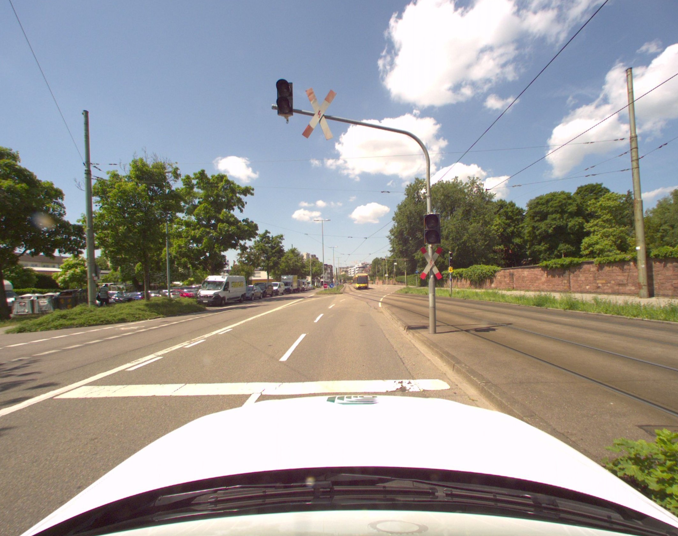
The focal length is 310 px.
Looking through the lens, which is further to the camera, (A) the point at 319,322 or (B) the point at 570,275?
(B) the point at 570,275

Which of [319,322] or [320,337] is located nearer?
[320,337]

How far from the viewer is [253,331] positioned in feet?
32.8

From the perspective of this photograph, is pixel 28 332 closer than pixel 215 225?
Yes

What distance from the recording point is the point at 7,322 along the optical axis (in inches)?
662

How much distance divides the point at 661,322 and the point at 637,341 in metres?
3.28

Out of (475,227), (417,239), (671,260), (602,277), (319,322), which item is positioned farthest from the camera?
(417,239)

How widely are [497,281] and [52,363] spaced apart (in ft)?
102

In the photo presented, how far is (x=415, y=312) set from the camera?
1291 centimetres

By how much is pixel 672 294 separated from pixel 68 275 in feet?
192

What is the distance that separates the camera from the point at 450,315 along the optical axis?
11.7m

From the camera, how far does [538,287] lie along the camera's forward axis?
23055 mm

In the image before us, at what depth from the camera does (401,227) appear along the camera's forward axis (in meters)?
52.4

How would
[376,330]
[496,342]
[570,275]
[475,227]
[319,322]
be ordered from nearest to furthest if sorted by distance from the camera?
[496,342] → [376,330] → [319,322] → [570,275] → [475,227]

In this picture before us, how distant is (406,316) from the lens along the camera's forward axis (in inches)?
460

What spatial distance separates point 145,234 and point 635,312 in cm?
2338

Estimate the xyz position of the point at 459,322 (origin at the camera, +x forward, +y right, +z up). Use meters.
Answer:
(9.52, 3.80, -1.71)

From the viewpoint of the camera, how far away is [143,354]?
6.91m

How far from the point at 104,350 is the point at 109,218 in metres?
12.8

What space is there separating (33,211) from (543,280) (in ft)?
108

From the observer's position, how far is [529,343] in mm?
6155

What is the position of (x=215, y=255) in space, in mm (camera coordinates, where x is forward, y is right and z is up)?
(28611, -11220, 1098)

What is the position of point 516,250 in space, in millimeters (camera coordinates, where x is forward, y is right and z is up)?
(69427, 40428, 3857)
